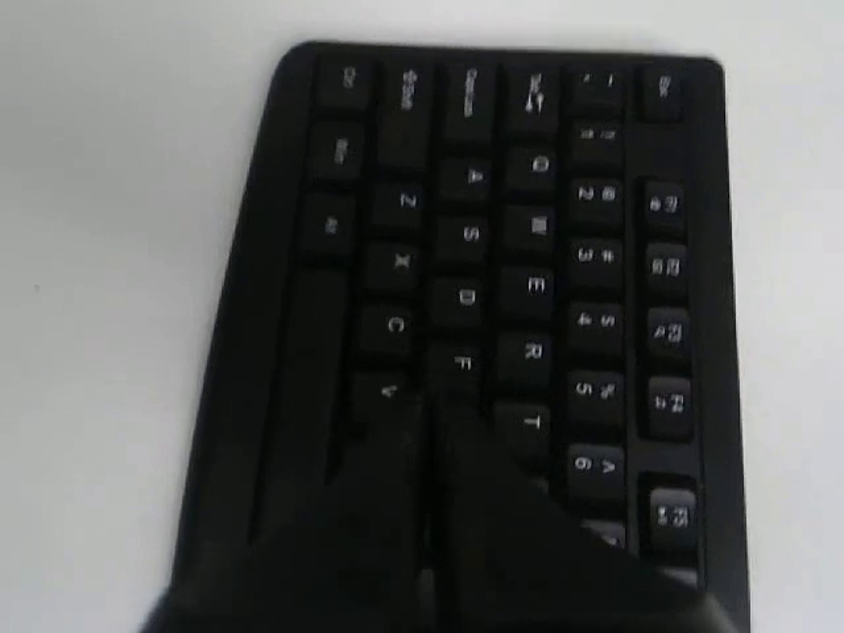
Relative to the gripper, how far over to the left or right is the black keyboard near 493,227?
20 mm to the right

In the wrist-mounted camera's frame, is an up or a down shift needed to point at the black keyboard near 493,227?
Up

How far must you still advance to be level with the black keyboard near 493,227?
About 80 mm

